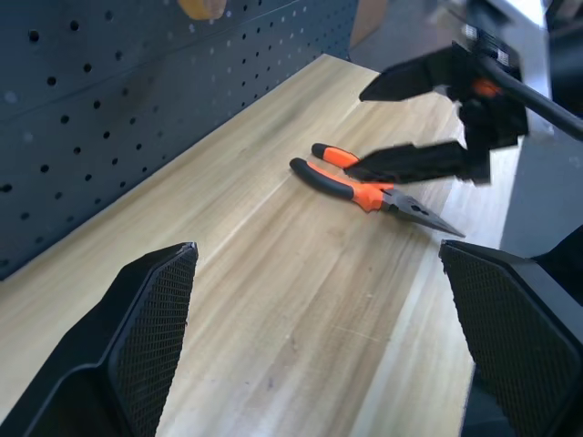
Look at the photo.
Judging by eye, the spot at (x=278, y=177) is 32.9 cm from the camera.
Judging by eye, the spot at (x=281, y=333) is 23.3 cm from the camera.
Judging by eye, the spot at (x=124, y=192) is 29.3 cm from the camera.
Judging by eye, the spot at (x=312, y=164) is 33.1 cm from the camera.
Judging by eye, the spot at (x=76, y=234) is 26.3 cm from the camera.
Judging by eye, the spot at (x=118, y=157) is 27.0 cm from the camera.
A string stretched from the spot at (x=76, y=234) to the spot at (x=390, y=357) would measure 23.8 cm.
The depth of the spot at (x=390, y=357) is 22.9 cm.
